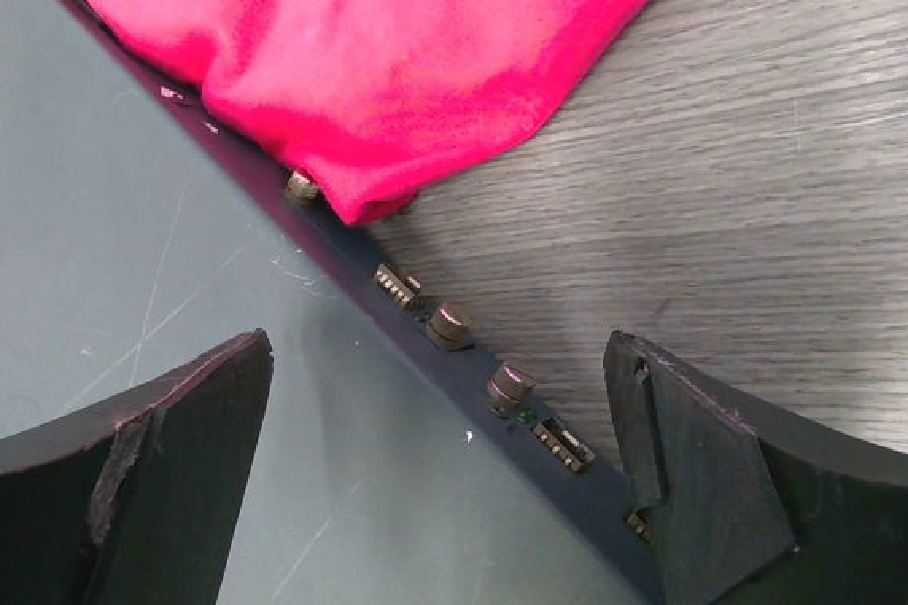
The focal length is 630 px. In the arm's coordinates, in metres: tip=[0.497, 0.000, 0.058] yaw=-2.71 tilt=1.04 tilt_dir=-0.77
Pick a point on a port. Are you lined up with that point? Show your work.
Port: pixel (551, 430)
Where the gripper would land if lowered vertically: (508, 344)
Offset right in the picture ≈ 0.018 m
Offset up in the picture ≈ -0.021 m
Picture right, in the arm's axes = (cos(yaw), sin(yaw)) = (cos(-2.71), sin(-2.71)) = (-0.908, -0.418)
Picture up, in the arm's axes = (-sin(yaw), cos(yaw)) = (0.418, -0.908)
Move = offset right * picture right + offset up * picture up = 0.018 * (-0.908, -0.418) + (-0.021) * (0.418, -0.908) = (-0.025, 0.012) m
Goal = tip + move = (0.497, 0.000) + (-0.025, 0.012) = (0.472, 0.012) m
Distance to move = sqrt((-0.025)^2 + 0.012^2) = 0.028 m
Lined up (within 0.02 m)? 0.028 >= 0.02, so no
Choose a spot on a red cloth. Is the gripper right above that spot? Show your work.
Red cloth: pixel (388, 37)
Where the gripper would land if lowered vertically: (508, 344)
Offset right in the picture ≈ -0.028 m
Offset up in the picture ≈ 0.090 m
Picture right, in the arm's axes = (cos(yaw), sin(yaw)) = (cos(-2.71), sin(-2.71)) = (-0.908, -0.418)
Picture up, in the arm's axes = (-sin(yaw), cos(yaw)) = (0.418, -0.908)
Move = offset right * picture right + offset up * picture up = -0.028 * (-0.908, -0.418) + 0.090 * (0.418, -0.908) = (0.063, -0.070) m
Goal = tip + move = (0.497, 0.000) + (0.063, -0.070) = (0.560, -0.070) m
Distance to move = sqrt(0.063^2 + (-0.070)^2) = 0.094 m
Lined up (within 0.02 m)? 0.094 >= 0.02, so no
